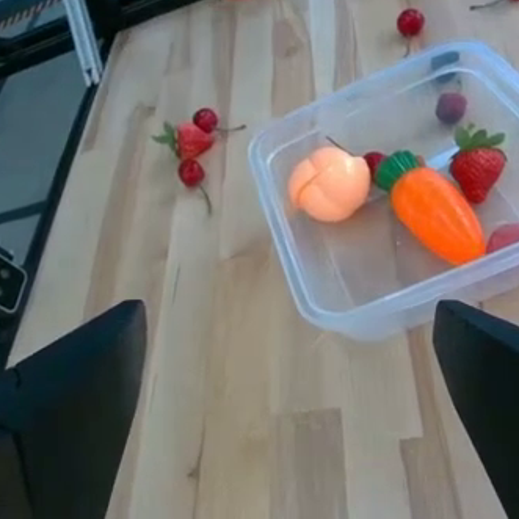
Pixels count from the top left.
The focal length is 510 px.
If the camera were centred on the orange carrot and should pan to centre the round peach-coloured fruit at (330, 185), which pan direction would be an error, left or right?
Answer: Right
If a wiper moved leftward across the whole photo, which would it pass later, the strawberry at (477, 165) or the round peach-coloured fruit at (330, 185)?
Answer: The round peach-coloured fruit
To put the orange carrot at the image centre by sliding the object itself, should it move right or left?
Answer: Left
